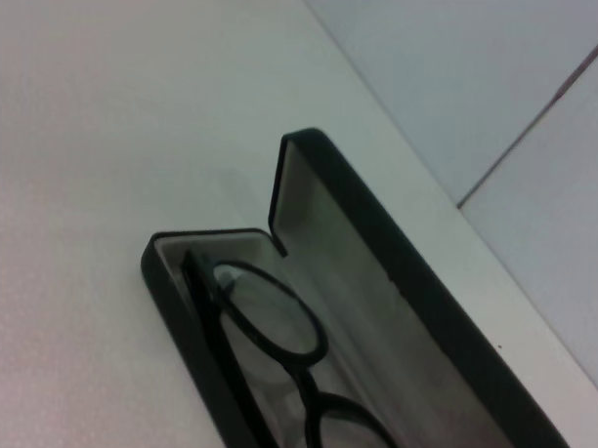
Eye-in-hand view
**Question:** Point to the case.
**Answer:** (387, 226)

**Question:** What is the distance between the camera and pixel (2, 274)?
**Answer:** 21.2 cm.

